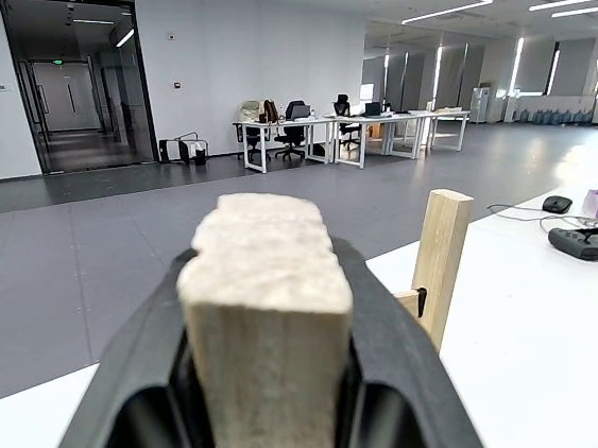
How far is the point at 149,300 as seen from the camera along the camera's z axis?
2.58 inches

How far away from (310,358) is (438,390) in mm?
21

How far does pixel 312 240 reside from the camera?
68 mm

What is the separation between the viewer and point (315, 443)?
0.062 meters

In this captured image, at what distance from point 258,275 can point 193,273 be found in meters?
0.011

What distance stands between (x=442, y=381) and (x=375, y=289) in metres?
0.021

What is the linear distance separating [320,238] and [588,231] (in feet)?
3.226

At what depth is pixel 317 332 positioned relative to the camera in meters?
0.053

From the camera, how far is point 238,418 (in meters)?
0.060

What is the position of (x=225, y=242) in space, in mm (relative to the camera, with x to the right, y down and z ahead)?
(-15, 4, 65)

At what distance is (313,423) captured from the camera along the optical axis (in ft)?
0.199

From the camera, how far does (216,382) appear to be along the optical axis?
0.057 m

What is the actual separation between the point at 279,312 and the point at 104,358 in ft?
0.107

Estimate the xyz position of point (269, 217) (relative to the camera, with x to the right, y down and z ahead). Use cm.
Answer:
(-0.7, -0.2, 7.5)

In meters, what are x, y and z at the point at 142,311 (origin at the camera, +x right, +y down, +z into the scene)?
(-0.031, 0.017, 0.063)

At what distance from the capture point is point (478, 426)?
0.341 metres

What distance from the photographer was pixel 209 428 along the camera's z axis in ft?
0.202
